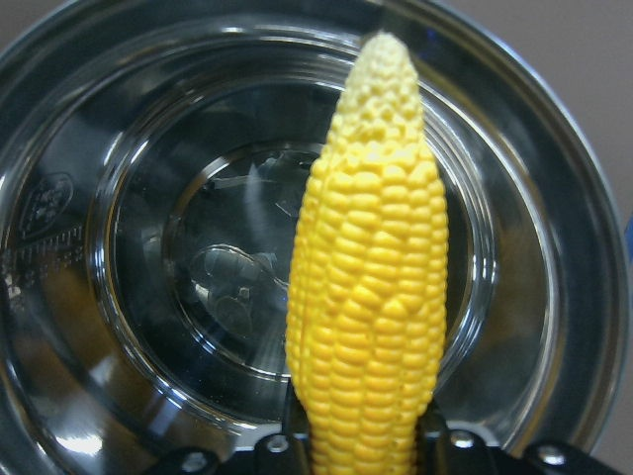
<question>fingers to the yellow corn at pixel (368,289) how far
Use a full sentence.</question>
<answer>Right now, the yellow corn at pixel (368,289) is 6.4 cm from the gripper tips.</answer>
